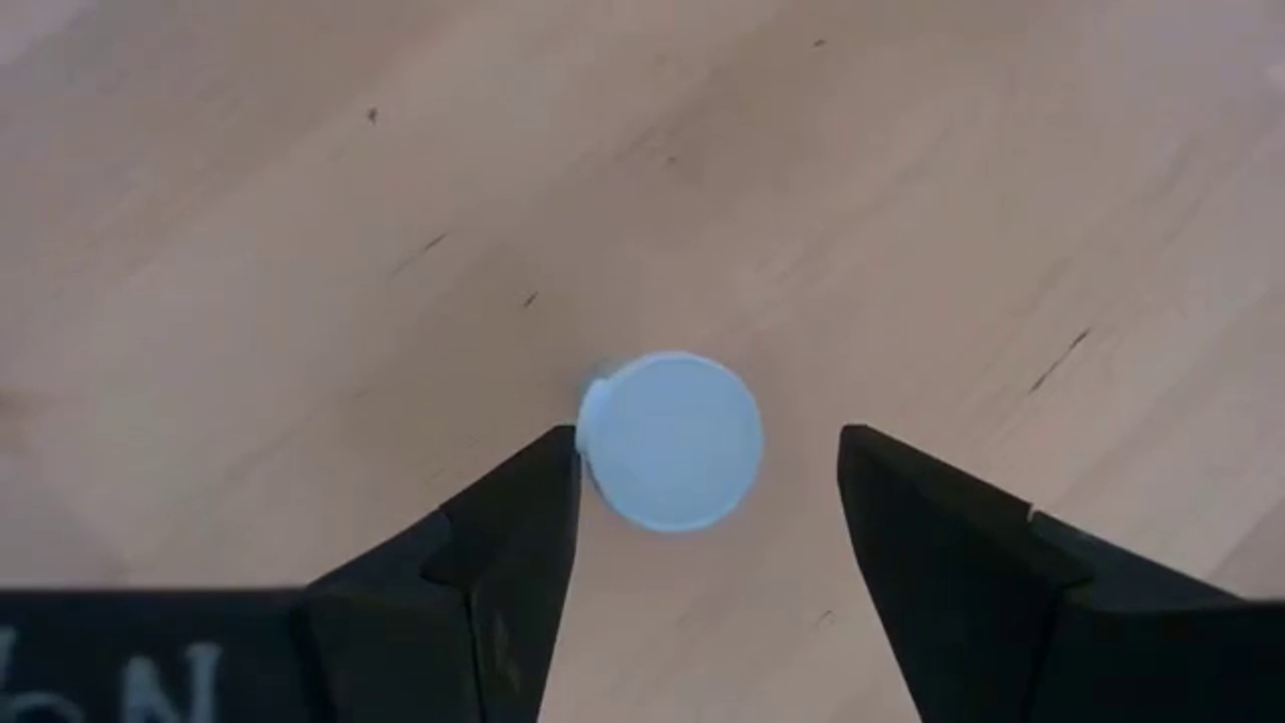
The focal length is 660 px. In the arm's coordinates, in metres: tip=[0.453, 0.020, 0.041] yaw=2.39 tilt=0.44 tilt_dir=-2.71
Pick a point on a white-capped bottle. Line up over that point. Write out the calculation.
White-capped bottle: pixel (673, 440)
Going straight down, the gripper lands at: (703, 471)
Gap right in the image ≈ -0.008 m
Gap up in the image ≈ 0.006 m
Image right, in the arm's axes = (cos(yaw), sin(yaw)) = (cos(2.39), sin(2.39)) = (-0.731, 0.683)
Image up, in the arm's axes = (-sin(yaw), cos(yaw)) = (-0.683, -0.731)
Move = gap right × image right + gap up × image up = -0.008 × (-0.731, 0.683) + 0.006 × (-0.683, -0.731) = (0.002, -0.010) m
Target = tip + move = (0.453, 0.020) + (0.002, -0.010) = (0.455, 0.010) m
Length of the move = √(0.002² + (-0.010)²) = 0.010 m
Lined up to begin with (within 0.02 m)? 0.010 < 0.02, so yes
